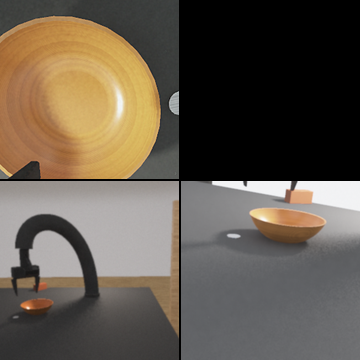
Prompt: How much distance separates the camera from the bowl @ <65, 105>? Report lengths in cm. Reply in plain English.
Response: It's roughly 20.4 cm from the lens.

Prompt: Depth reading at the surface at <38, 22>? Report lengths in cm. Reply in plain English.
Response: Roughly 15.2 cm.

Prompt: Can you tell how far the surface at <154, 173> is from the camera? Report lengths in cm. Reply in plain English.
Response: Approximately 21.2 cm.

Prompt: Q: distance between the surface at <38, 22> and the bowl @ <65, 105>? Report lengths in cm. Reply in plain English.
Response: Just about 8.1 cm.

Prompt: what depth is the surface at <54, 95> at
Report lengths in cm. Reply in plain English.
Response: Around 20.3 cm.

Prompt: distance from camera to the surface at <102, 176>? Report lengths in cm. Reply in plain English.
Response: It's 18.4 cm away.

